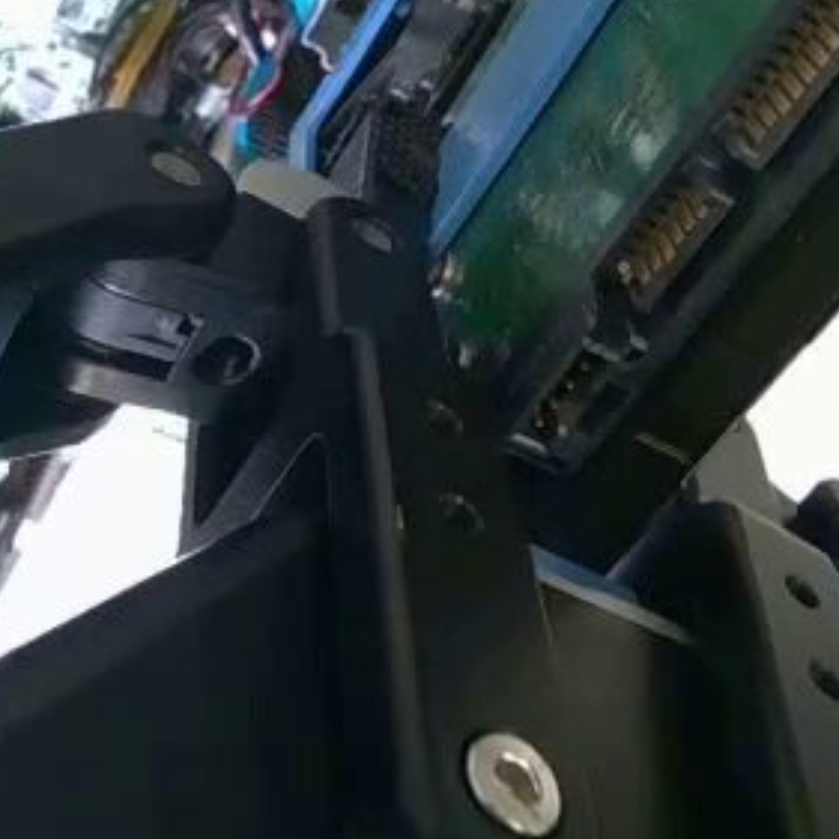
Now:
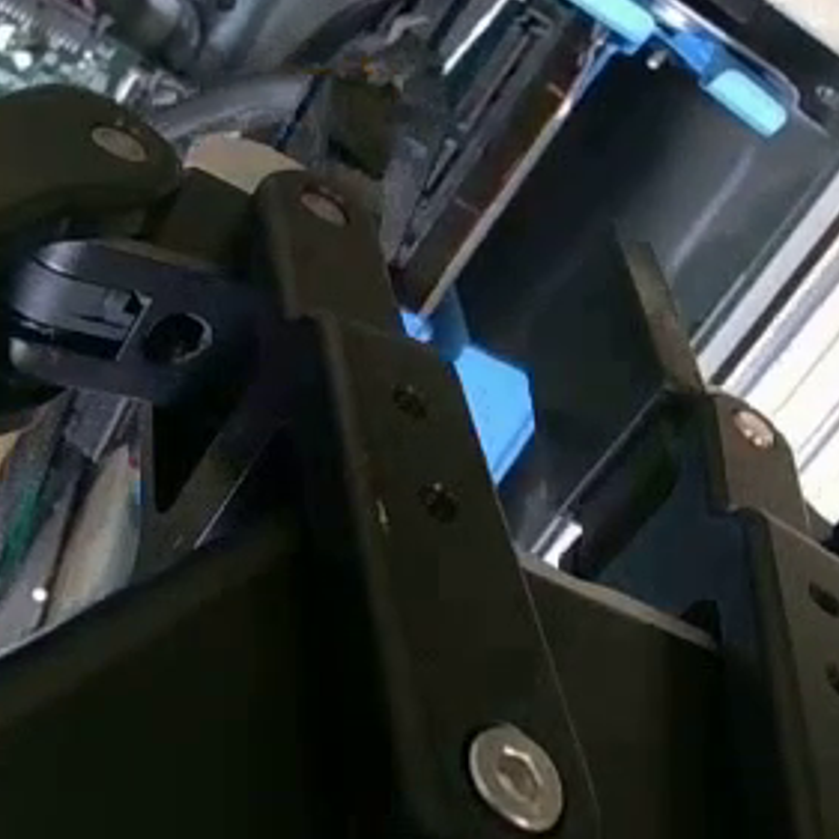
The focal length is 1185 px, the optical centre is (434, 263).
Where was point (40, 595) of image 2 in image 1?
hidden
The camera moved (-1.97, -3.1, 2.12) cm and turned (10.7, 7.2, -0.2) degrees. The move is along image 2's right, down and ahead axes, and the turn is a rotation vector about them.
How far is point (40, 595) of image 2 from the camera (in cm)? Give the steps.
Same point in image 1: hidden, so can't triangulate
Estimated depth ≈ 31.3 cm
